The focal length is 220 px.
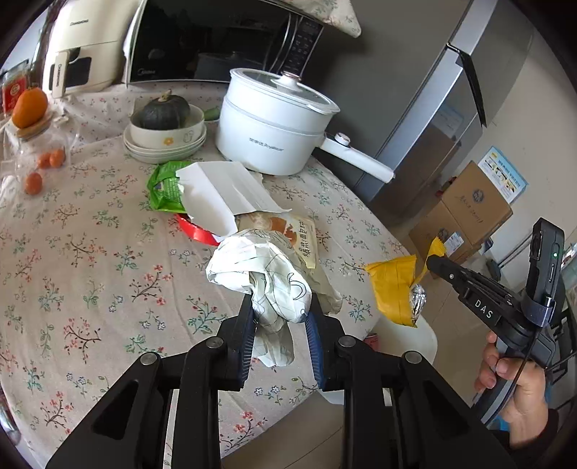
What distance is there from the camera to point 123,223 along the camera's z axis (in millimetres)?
257

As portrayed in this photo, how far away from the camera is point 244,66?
0.422 metres

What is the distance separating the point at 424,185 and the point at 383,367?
1.035 meters

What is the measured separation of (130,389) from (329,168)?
0.780m

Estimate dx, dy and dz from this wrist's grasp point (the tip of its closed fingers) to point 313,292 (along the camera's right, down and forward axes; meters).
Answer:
(0.017, -0.009, -0.015)

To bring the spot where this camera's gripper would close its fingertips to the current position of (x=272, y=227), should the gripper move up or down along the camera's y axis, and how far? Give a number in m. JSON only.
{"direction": "up", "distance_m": 0.057}

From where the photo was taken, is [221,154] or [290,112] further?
[221,154]

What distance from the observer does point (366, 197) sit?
0.642 metres

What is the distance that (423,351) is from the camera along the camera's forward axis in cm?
41.5

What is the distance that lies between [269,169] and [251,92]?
156 mm

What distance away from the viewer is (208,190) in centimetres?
28.4

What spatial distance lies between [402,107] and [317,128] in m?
0.314

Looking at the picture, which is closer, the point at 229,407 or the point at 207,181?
the point at 229,407

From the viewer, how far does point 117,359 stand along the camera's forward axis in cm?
15.9

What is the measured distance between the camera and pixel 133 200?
28.6cm

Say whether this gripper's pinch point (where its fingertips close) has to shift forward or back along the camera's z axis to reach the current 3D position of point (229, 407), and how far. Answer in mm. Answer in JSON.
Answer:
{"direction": "forward", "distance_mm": 48}

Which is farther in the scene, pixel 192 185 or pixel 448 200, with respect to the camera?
pixel 448 200

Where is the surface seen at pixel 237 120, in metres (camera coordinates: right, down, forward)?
(-0.081, -0.223, 0.351)

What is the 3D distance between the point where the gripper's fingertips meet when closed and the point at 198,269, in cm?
17.3

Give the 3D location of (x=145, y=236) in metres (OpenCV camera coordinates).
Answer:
(-0.187, -0.010, 0.262)

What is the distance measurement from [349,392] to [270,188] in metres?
0.401

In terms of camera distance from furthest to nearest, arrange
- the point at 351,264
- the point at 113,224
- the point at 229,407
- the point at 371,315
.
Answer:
the point at 351,264 > the point at 371,315 > the point at 113,224 > the point at 229,407

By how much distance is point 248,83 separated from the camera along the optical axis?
0.293 m

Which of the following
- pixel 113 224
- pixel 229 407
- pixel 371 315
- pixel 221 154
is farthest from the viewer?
pixel 221 154

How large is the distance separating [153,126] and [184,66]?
0.637 feet

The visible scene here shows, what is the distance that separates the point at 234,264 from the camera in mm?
113

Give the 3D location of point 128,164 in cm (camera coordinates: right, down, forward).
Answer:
(-29.1, -14.9, 32.5)
